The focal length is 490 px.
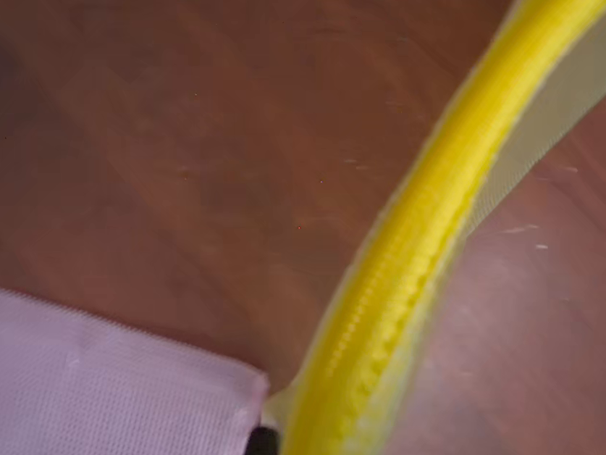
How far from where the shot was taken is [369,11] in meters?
0.27

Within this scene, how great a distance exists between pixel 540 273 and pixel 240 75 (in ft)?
0.68

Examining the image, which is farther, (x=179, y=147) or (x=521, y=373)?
(x=521, y=373)

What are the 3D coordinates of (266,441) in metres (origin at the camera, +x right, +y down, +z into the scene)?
(-0.007, 0.035, 0.093)

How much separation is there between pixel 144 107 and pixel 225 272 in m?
0.10

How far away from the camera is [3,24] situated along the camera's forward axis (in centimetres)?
25.3

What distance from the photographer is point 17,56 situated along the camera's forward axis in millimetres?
256

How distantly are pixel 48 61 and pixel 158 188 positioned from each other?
0.09 meters

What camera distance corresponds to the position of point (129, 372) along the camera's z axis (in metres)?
0.28

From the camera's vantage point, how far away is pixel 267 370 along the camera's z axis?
11.29 inches

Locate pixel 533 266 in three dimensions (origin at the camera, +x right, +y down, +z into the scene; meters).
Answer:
(0.135, 0.020, 0.298)

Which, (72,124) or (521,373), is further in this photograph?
(521,373)

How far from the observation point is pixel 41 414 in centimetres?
27.6

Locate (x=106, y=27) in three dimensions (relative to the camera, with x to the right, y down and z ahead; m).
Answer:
(-0.112, -0.106, 0.259)

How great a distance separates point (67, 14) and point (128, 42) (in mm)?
37

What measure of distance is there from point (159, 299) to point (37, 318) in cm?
6.7

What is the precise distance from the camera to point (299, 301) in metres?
0.28

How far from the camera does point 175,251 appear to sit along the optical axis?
275mm

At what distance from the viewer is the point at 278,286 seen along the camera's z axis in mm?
283

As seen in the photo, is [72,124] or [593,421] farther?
[593,421]

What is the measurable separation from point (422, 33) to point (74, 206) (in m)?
0.22
